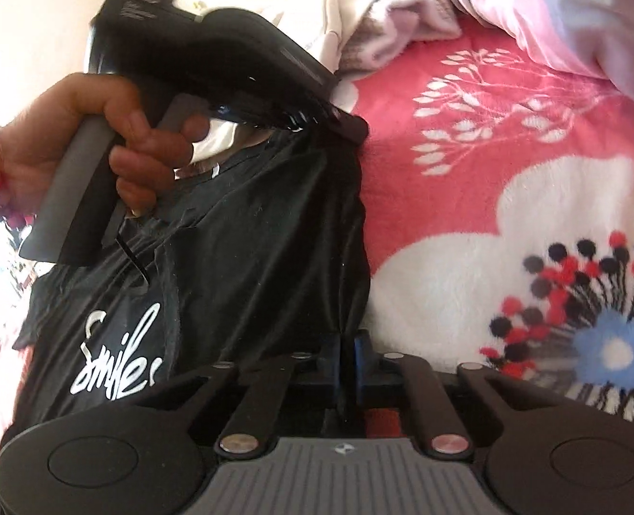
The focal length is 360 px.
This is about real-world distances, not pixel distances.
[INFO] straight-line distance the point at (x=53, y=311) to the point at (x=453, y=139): 47 centimeters
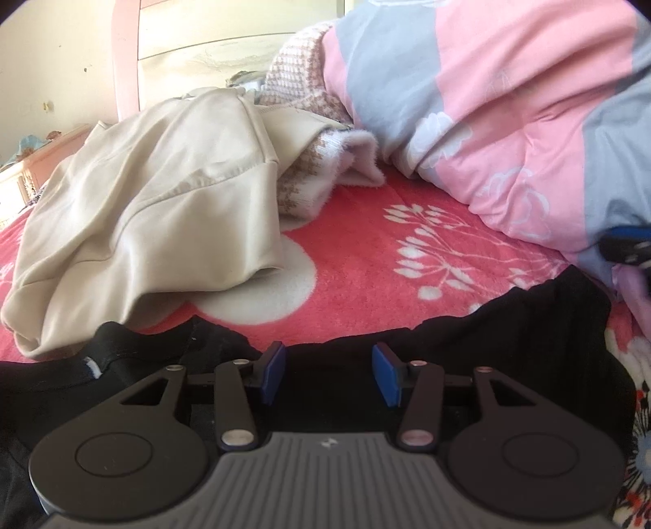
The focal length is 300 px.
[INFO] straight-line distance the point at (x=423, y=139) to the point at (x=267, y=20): 74 centimeters
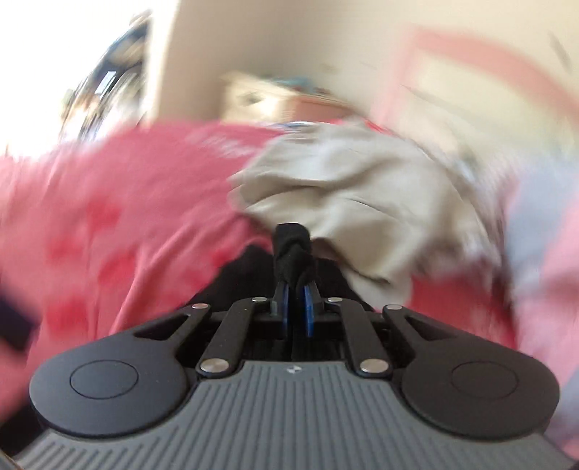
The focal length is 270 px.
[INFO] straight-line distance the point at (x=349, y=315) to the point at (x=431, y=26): 126 centimeters
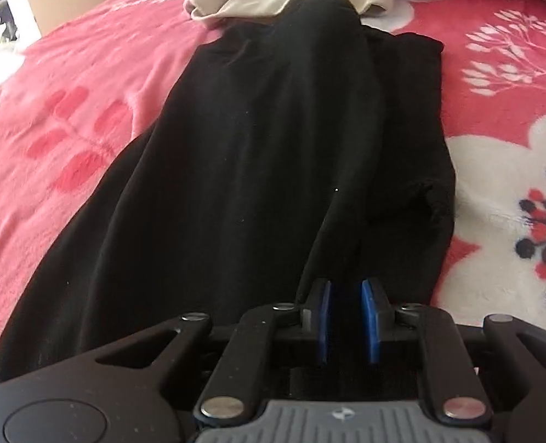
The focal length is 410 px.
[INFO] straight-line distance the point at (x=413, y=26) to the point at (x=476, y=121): 15 centimeters
